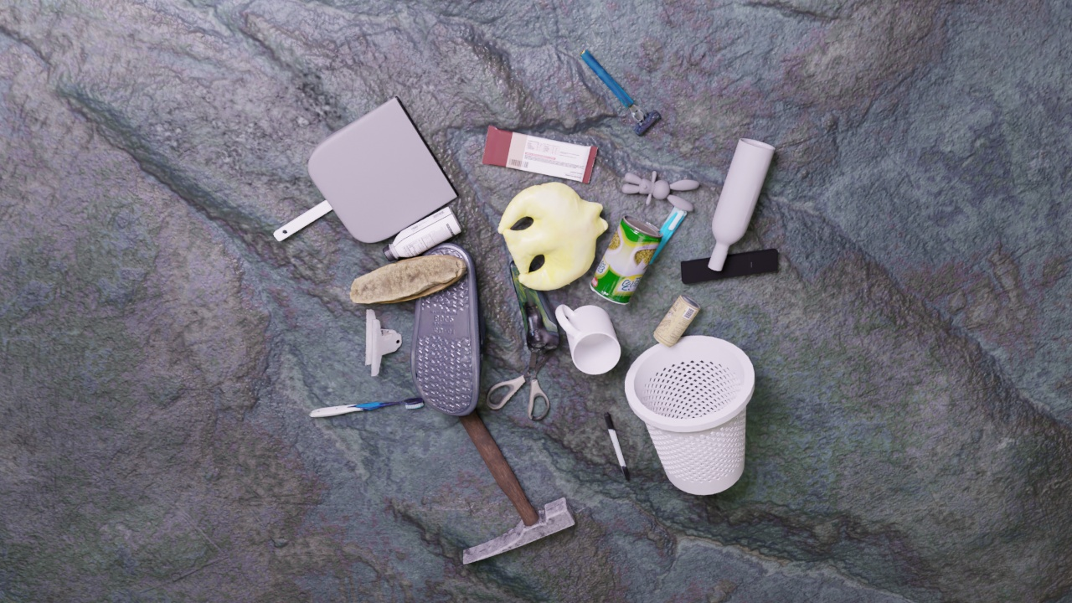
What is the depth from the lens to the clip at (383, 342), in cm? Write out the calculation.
Edge pixels: (373, 310), (372, 376)
Actual size across the view ≈ 10.4 cm
Apparent size = √((373 − 372)² + (376 − 310)²) = 66 px
Focal length ≈ 770 px
Depth = focal length × actual size / apparent size = 770 × 10.4 / 66 = 121.3 cm
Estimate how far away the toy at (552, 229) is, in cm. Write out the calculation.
Edge pixels: (497, 229), (607, 229)
Actual size across the view ≈ 16.0 cm
Apparent size = 607 − 497 = 110 px
Depth = focal length × actual size / apparent size = 770 × 16.0 / 110 = 112.0 cm
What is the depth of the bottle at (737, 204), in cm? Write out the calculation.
Edge pixels: (758, 140), (714, 271)
Actual size across the view ≈ 20.3 cm
Apparent size = √((758 − 714)² + (271 − 140)²) = 138 px
Depth = focal length × actual size / apparent size = 770 × 20.3 / 138 = 113.3 cm
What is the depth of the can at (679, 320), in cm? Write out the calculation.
Edge pixels: (691, 298), (660, 343)
Actual size across the view ≈ 8.7 cm
Apparent size = √((691 − 660)² + (343 − 298)²) = 55 px
Depth = focal length × actual size / apparent size = 770 × 8.7 / 55 = 121.8 cm
